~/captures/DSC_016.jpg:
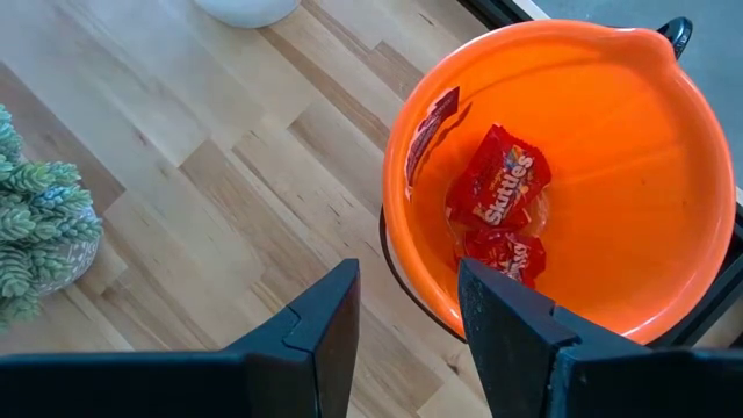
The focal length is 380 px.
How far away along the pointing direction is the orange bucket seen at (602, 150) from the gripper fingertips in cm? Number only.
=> 14.2
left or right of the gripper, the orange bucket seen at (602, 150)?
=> right
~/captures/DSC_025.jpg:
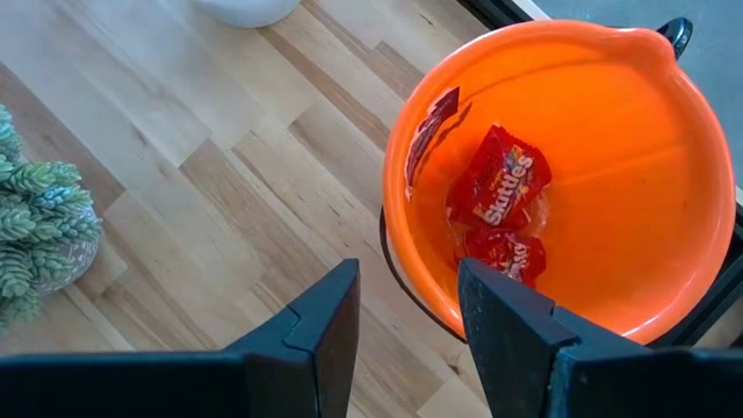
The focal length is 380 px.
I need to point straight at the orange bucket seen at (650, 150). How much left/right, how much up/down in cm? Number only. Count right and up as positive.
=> [14.1, 1.3]
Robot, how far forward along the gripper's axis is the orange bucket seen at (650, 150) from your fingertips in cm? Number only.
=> 11.1
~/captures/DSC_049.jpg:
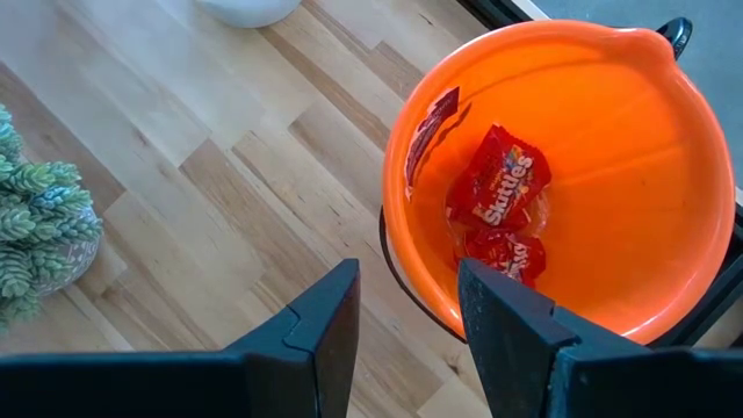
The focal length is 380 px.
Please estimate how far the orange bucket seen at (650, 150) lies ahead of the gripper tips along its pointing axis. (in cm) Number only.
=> 11.1
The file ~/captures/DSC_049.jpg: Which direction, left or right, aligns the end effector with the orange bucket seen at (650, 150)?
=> right
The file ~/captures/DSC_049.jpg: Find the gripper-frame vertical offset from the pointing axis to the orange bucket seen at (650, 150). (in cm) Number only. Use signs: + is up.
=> 1.3
